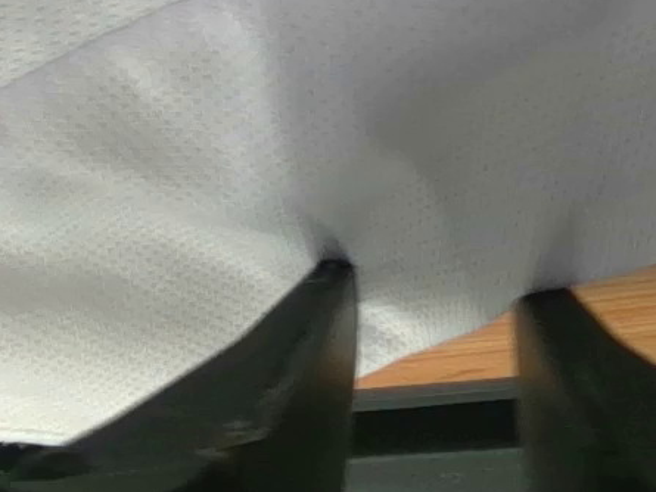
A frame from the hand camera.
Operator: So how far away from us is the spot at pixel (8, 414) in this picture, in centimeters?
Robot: 16.2cm
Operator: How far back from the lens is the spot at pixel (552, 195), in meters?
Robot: 0.120m
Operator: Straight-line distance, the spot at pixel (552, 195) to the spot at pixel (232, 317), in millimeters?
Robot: 50mm
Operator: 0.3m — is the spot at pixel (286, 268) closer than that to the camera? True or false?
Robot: true
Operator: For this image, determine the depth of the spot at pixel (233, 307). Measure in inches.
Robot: 5.5in
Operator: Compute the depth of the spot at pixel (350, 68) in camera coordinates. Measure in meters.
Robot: 0.103m
